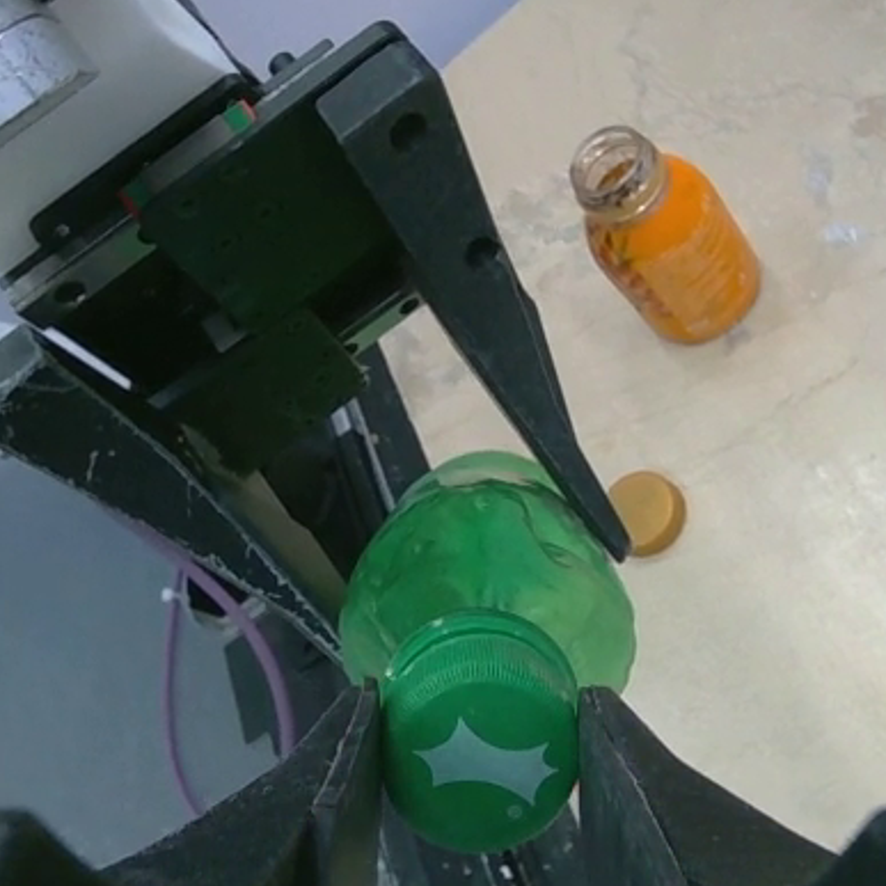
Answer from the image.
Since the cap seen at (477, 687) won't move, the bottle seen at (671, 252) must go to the left in the image to meet it.
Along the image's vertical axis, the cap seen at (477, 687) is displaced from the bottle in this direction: down.
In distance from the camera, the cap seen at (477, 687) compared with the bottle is closer.
